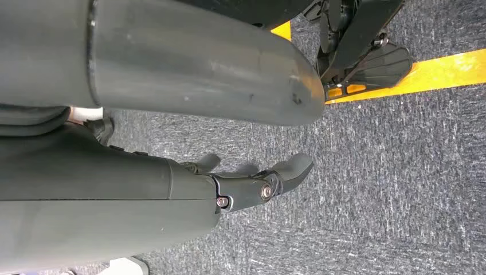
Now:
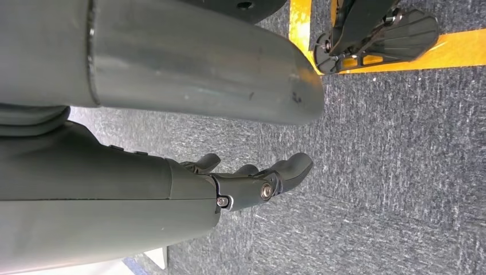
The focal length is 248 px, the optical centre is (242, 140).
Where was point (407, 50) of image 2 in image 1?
[386, 77]
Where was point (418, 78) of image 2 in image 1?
[401, 102]
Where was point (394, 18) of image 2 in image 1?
[381, 41]
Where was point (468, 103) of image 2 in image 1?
[451, 122]
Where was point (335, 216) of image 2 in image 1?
[339, 250]
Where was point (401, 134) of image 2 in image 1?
[393, 156]
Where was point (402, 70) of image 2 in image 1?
[384, 96]
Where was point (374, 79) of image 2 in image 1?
[359, 106]
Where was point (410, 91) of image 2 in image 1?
[395, 115]
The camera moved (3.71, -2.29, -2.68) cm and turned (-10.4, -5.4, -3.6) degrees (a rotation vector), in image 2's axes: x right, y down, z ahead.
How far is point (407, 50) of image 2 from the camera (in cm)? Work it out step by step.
Same point in image 1: (386, 77)
Lens distortion: small
Without the rotation = (386, 77) rotated by (10.4, 5.4, 3.6) degrees = (436, 32)
Disparity in x = 436 − 407 = 29 px
Pixels from centre = 436 − 242 = 194 px
Depth = (focal length × move right − pixels from centre × move ahead) / disparity = (248 × 3.71 − 194 × (-2.68)) / 29 = (920.08 − (-519.92)) / 29 = 1440 / 29 = 49.7 cm
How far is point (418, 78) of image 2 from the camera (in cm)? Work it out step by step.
Same point in image 1: (401, 102)
Lens distortion: small
Without the rotation = (401, 102) rotated by (10.4, 5.4, 3.6) degrees = (448, 62)
Disparity in x = 448 − 418 = 30 px
Pixels from centre = 448 − 242 = 206 px
Depth = (focal length × move right − pixels from centre × move ahead) / disparity = (248 × 3.71 − 206 × (-2.68)) / 30 = (920.08 − (-552.08)) / 30 = 1472.16 / 30 = 49.1 cm
